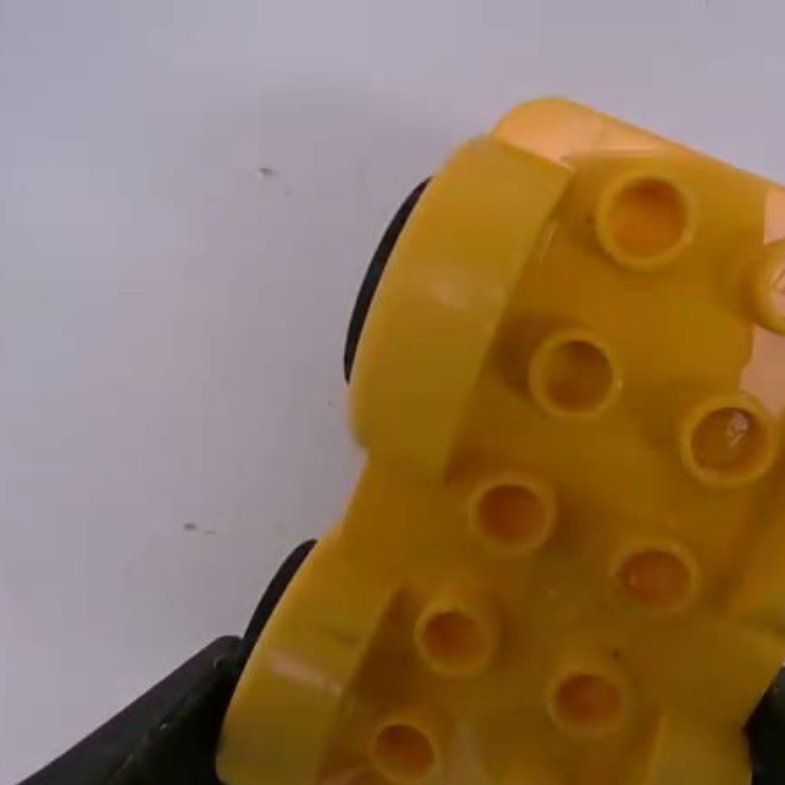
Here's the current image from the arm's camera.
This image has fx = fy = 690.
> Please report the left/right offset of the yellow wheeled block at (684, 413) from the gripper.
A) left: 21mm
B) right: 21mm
B
